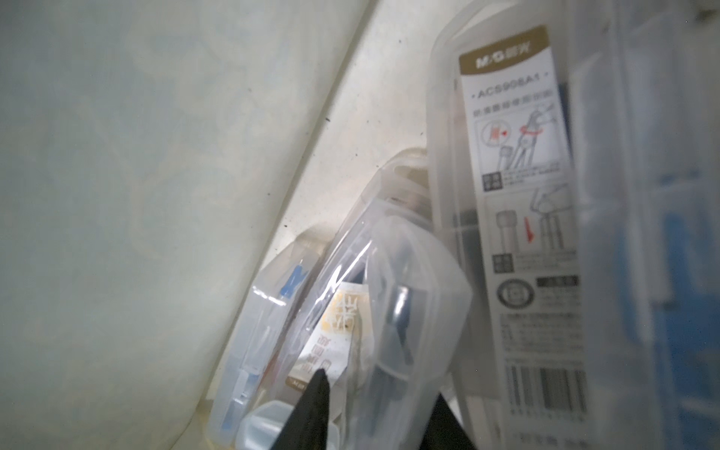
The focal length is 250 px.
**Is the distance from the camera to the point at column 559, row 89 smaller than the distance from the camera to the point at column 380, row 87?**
Yes

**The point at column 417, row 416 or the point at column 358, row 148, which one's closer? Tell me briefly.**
Closer: the point at column 417, row 416

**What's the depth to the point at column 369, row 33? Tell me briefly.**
Roughly 4.1 inches.

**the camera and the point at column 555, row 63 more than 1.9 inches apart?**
Yes

